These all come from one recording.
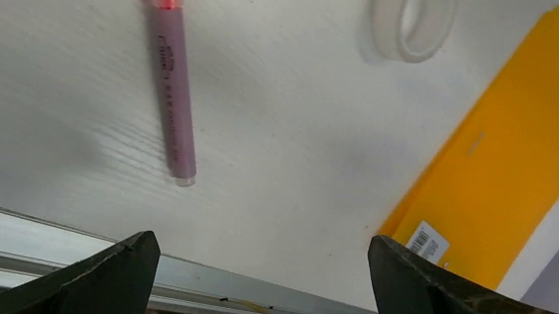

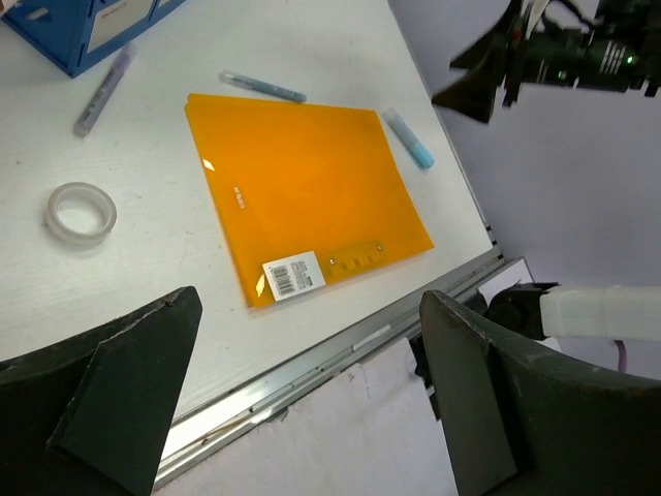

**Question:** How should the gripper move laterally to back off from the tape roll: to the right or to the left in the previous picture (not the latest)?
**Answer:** Left.

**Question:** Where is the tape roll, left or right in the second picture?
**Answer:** Left.

